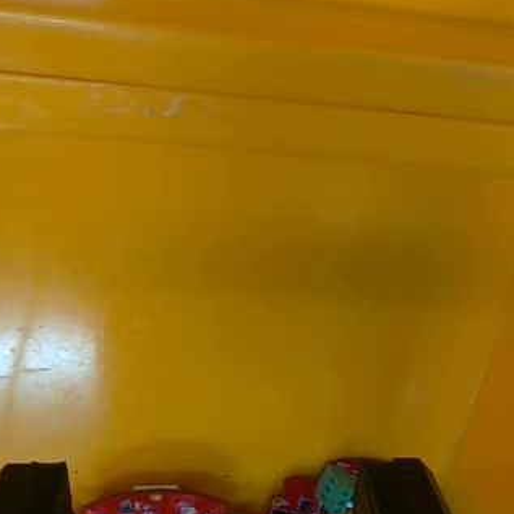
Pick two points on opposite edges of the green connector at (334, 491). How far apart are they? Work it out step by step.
Real size ≈ 2.2 cm
Opposite edges: (327, 513), (343, 467)
Apparent size = √((343 - 327)² + (513 - 467)²) = 49 px
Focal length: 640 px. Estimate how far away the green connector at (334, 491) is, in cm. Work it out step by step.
Distance from the camera = focal length · real size / apparent size = 640 · 2.2 / 49 = 28.7 cm
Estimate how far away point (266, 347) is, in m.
0.269
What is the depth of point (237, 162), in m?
0.236
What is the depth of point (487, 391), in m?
0.285
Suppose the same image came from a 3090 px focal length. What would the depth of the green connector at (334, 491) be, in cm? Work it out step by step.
Distance from the camera = focal length · real size / apparent size = 3090 · 2.2 / 49 = 138.7 cm
